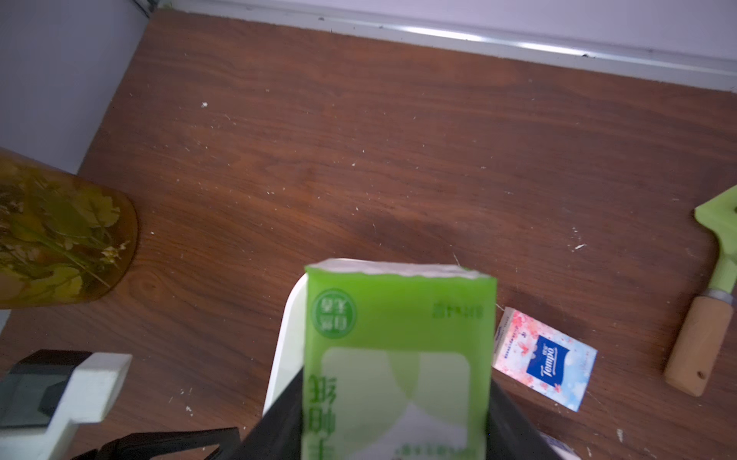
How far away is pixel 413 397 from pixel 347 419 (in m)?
0.018

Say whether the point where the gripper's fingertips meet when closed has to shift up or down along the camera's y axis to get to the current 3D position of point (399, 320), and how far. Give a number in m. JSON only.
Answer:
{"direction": "up", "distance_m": 0.029}

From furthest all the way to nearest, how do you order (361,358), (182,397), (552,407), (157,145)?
(157,145), (182,397), (552,407), (361,358)

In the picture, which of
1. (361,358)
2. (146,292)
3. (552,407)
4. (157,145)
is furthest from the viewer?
(157,145)

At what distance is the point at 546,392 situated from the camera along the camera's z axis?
220 millimetres

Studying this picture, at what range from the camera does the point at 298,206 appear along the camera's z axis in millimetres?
319

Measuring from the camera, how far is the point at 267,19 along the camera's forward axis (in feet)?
1.259

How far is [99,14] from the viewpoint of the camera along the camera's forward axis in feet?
1.257

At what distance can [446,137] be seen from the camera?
1.031 ft

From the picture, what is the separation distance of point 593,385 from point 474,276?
0.270 meters

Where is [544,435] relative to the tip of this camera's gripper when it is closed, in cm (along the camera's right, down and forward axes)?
(14.4, 11.7, 13.3)

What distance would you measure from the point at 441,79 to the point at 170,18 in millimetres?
442

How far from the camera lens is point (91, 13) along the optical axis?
1.231ft

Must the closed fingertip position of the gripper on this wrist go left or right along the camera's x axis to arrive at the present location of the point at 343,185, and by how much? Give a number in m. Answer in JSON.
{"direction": "left", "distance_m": 0.043}

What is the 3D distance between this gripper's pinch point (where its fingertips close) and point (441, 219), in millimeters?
220

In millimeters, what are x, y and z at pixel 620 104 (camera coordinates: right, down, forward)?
(280, -135, 294)

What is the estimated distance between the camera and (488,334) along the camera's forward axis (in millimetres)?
69

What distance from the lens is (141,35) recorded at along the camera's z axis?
0.430 m

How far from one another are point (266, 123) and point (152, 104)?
0.186m

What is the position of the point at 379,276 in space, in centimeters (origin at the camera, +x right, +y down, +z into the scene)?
(0.1, 1.1, 6.9)

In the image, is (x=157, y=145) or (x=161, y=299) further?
(x=157, y=145)

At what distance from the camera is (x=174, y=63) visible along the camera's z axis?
0.392 meters

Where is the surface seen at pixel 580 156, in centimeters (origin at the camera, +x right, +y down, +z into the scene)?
(23.0, -7.8, 28.8)

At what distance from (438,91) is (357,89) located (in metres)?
0.105

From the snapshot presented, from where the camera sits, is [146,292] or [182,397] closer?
[182,397]

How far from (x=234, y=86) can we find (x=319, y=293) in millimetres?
412

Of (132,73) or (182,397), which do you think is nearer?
(182,397)
